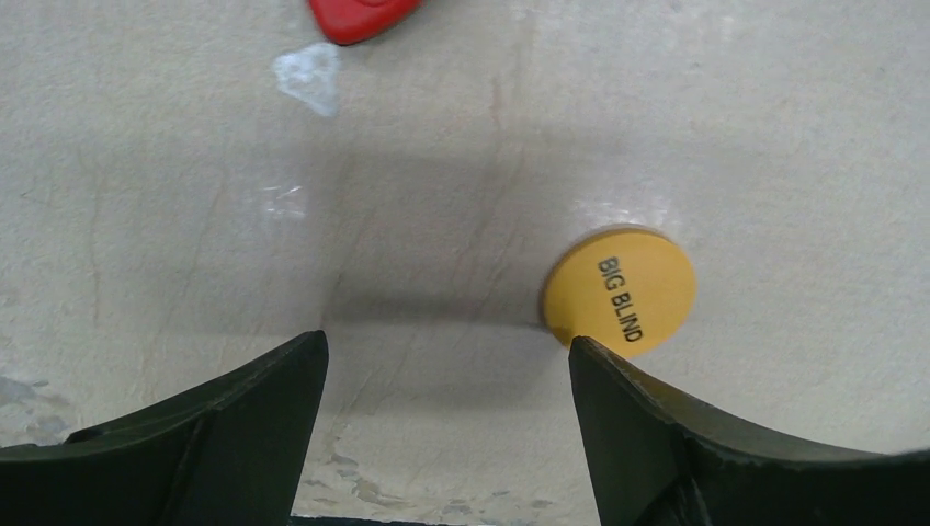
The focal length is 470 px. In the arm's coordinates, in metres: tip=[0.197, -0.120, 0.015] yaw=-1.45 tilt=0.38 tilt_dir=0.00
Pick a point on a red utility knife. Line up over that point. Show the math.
Red utility knife: pixel (353, 21)
Going straight down, the gripper lands at: (447, 326)
Gap right in the picture ≈ -0.017 m
Gap up in the picture ≈ 0.090 m
Picture right, in the arm's axes = (cos(yaw), sin(yaw)) = (cos(-1.45), sin(-1.45)) = (0.121, -0.993)
Picture up, in the arm's axes = (-sin(yaw), cos(yaw)) = (0.993, 0.121)
Move = gap right × picture right + gap up × picture up = -0.017 × (0.121, -0.993) + 0.090 × (0.993, 0.121) = (0.087, 0.028) m
Goal = tip + move = (0.197, -0.120) + (0.087, 0.028) = (0.284, -0.092) m
Distance to move = √(0.087² + 0.028²) = 0.091 m
Lined up already (within 0.02 m)? 0.091 ≥ 0.02, so no
